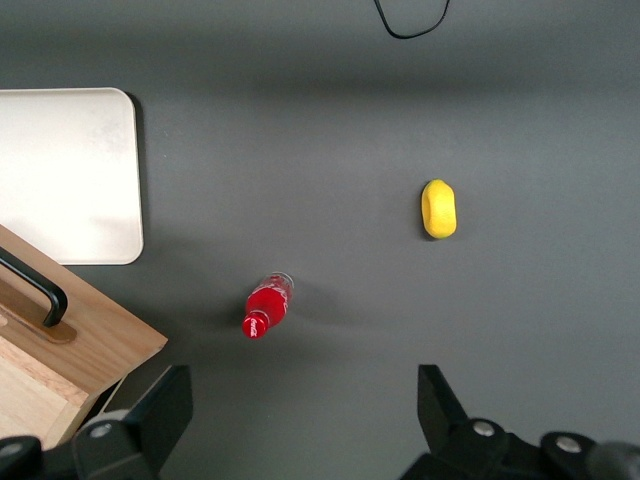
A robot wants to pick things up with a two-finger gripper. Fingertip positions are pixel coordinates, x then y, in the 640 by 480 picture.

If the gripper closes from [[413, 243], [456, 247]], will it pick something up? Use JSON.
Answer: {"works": false, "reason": "misses"}

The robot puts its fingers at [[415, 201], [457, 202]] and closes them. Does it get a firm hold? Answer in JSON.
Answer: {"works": true}

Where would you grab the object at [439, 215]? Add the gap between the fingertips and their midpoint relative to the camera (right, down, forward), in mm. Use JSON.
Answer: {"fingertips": [[413, 206], [459, 215]], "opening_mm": 70, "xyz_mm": [166, -44, 570]}

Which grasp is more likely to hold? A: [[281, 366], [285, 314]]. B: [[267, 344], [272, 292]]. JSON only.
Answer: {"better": "B", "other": "misses"}

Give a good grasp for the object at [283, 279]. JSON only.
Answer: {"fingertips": [[237, 297], [286, 333]]}

